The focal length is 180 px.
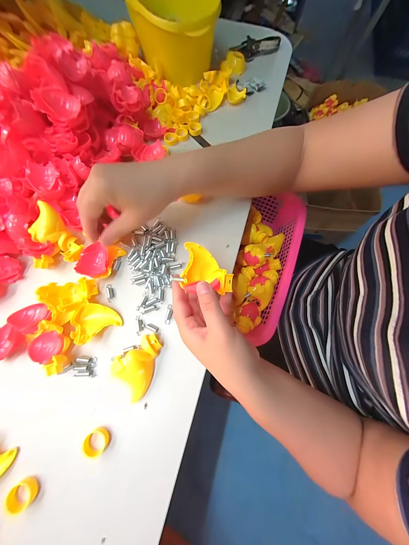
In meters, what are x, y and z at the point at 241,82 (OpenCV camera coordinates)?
(0.085, -0.434, 0.419)

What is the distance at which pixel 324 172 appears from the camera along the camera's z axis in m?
0.264

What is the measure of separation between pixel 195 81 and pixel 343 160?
1.679 ft

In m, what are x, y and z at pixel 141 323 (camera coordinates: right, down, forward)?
(-0.090, 0.074, 0.265)

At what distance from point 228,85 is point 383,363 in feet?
1.827

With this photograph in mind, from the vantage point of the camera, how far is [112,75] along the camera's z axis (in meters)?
0.322

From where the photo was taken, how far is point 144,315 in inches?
10.54

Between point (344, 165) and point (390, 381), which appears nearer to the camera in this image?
point (390, 381)

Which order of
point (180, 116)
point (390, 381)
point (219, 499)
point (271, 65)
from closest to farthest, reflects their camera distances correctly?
point (390, 381)
point (180, 116)
point (271, 65)
point (219, 499)

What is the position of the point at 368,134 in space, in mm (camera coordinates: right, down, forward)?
(192, -161, 214)

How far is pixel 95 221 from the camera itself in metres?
0.213

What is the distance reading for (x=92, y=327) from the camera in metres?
0.258

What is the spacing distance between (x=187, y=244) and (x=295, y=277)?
27.4 cm

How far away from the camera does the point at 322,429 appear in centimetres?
20.8

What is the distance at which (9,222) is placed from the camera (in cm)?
26.7

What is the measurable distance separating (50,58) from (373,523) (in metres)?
0.691

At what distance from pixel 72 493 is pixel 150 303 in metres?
0.229

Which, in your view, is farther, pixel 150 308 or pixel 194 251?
pixel 150 308

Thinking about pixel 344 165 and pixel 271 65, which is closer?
pixel 344 165

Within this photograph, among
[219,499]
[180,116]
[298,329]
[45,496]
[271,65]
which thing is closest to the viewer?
[45,496]

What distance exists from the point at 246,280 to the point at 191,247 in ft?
0.605

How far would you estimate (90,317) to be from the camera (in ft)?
0.850

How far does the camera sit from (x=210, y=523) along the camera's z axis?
2.643 ft
